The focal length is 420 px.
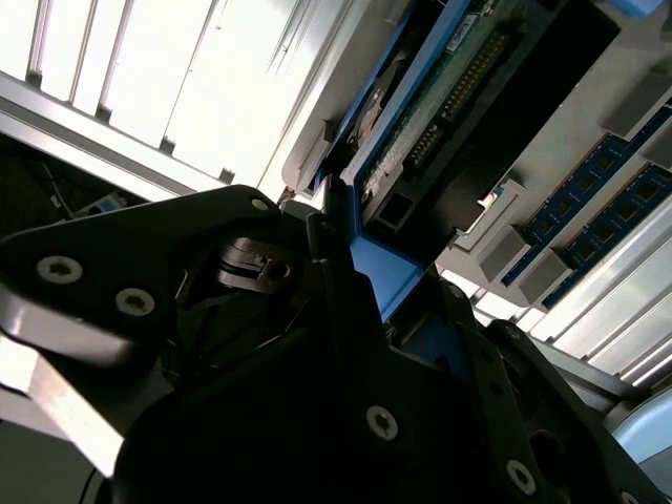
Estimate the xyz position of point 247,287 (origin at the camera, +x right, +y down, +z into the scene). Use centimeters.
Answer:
(-2.3, 1.0, 10.7)

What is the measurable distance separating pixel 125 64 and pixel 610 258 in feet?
1.120

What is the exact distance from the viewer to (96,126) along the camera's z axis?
0.815 ft

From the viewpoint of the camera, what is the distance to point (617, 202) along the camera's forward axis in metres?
0.258

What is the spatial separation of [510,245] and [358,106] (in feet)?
0.436

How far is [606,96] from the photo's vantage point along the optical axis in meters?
0.231

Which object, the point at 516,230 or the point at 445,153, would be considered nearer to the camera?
the point at 445,153

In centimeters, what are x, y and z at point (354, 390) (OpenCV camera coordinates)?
(0.3, 2.3, 6.8)

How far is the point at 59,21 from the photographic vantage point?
0.221 metres

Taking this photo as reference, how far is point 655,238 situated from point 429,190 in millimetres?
263

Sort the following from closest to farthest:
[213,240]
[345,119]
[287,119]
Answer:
[213,240], [345,119], [287,119]

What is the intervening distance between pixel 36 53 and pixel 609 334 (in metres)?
0.439

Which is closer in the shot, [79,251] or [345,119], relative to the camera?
[79,251]

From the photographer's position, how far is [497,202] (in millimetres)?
253

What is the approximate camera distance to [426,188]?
0.115 meters

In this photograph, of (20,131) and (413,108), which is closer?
(413,108)

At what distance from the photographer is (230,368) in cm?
7.1

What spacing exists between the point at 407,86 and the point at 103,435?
0.132m

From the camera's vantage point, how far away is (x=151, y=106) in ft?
0.799

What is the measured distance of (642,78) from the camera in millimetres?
226

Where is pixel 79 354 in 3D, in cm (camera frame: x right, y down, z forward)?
(-3.9, 1.6, 6.3)

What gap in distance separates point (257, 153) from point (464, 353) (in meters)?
0.200

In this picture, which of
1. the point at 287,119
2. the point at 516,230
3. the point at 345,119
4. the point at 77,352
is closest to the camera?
the point at 77,352
